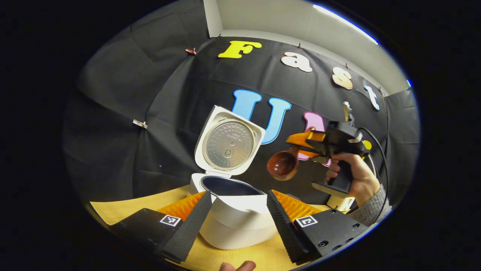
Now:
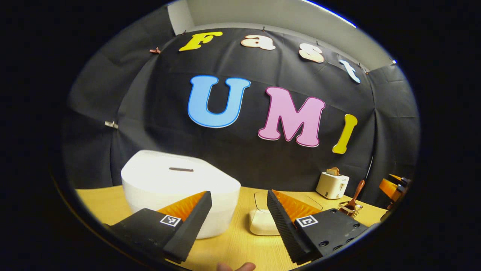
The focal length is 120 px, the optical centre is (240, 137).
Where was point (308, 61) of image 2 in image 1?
[339, 87]
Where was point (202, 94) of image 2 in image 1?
[245, 109]
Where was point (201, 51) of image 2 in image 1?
[242, 62]
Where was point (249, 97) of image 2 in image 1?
[288, 119]
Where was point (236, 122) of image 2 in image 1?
[275, 141]
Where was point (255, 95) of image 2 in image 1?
[293, 118]
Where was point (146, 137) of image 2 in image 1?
[177, 142]
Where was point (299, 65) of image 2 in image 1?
[332, 90]
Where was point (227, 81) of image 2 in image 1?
[271, 101]
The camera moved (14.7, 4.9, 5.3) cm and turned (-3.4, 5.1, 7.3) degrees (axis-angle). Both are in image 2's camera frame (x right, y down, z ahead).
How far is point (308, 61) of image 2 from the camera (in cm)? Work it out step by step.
Same point in image 1: (339, 87)
Lens distortion: too large to triangulate
Depth by eye ≈ 53.4 cm
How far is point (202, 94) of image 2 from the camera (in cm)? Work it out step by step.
Same point in image 1: (245, 109)
Lens distortion: too large to triangulate
Depth by eye ≈ 58.2 cm
